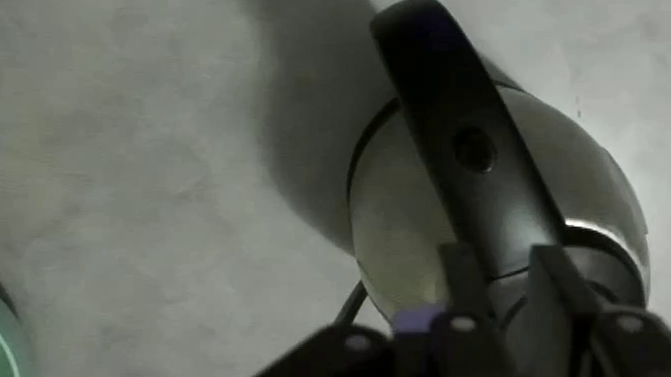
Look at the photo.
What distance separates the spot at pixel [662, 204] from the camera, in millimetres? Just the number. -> 528
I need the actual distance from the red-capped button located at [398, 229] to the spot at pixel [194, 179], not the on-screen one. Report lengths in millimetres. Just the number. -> red-capped button not found
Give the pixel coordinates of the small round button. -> [475, 149]
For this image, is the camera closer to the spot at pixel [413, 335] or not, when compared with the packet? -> packet not found
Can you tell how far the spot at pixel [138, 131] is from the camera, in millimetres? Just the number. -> 512
